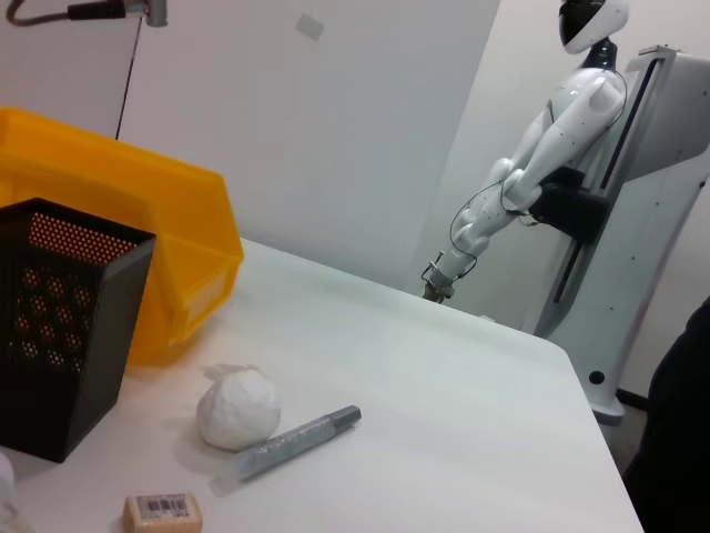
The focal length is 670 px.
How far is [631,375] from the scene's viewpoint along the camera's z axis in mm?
2694

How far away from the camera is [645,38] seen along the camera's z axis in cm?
237.6

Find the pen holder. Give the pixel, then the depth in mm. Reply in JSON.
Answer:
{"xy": [66, 322], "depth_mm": 327}

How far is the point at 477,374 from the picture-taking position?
632 millimetres

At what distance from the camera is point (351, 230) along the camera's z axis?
85.7 centimetres

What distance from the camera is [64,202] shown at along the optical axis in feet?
1.391

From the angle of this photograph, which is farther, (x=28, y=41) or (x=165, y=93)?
(x=165, y=93)

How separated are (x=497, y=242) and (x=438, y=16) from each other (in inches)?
74.86

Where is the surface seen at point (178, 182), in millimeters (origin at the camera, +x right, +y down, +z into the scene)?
(-135, -69, 540)

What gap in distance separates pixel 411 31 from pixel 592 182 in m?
1.386

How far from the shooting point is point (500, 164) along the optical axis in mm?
2186

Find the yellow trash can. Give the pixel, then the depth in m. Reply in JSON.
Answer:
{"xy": [145, 200], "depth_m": 0.411}

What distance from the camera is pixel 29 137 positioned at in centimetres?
54.4

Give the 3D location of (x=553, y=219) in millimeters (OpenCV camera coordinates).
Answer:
(602, -147, 1994)

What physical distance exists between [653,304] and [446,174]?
3.081 ft

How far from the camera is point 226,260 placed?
54.0 cm

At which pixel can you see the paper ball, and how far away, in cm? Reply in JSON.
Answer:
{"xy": [239, 408], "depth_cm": 38.4}

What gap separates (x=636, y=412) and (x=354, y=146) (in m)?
2.239

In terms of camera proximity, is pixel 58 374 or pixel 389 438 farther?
pixel 389 438

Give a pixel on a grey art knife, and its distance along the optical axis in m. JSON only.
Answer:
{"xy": [291, 443], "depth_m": 0.407}

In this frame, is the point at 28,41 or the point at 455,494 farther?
the point at 28,41
